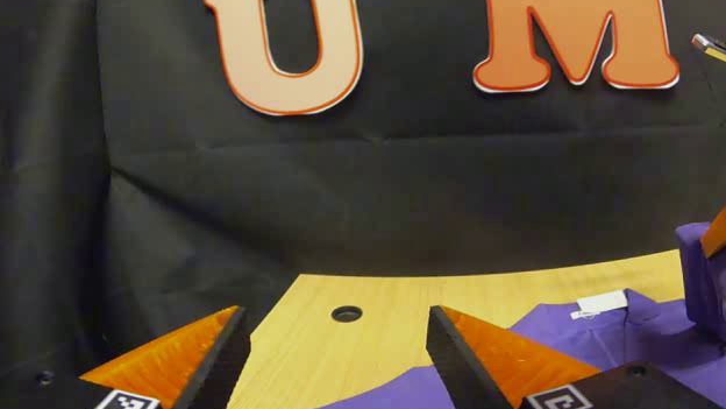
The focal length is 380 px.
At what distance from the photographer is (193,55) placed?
68.5 centimetres

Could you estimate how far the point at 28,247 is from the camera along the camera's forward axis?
0.535 m

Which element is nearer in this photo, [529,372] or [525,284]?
[529,372]

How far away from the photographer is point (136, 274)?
84.2 centimetres

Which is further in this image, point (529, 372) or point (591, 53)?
point (591, 53)

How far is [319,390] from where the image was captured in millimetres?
477

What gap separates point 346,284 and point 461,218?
0.948 feet

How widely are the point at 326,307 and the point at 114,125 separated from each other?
70.1 cm

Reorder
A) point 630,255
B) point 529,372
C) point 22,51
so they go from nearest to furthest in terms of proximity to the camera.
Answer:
point 529,372, point 22,51, point 630,255

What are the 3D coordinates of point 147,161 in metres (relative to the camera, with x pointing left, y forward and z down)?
(0.531, 0.802, -0.106)

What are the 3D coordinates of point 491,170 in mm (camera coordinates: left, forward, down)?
(-240, 661, -65)

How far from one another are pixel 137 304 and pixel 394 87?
2.918 ft

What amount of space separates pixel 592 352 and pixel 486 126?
1.580ft

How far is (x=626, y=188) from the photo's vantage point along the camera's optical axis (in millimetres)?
615

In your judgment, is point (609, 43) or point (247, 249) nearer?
point (609, 43)

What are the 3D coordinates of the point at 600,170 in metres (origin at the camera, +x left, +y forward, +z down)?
(-0.461, 0.612, -0.056)

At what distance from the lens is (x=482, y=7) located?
0.524 meters

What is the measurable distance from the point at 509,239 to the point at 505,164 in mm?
187

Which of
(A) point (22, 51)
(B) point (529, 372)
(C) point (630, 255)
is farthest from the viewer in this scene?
(C) point (630, 255)

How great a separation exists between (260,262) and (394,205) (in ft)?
1.264

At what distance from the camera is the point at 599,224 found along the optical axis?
2.195 ft

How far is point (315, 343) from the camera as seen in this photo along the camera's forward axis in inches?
23.25

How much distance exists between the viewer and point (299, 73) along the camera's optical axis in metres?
0.654
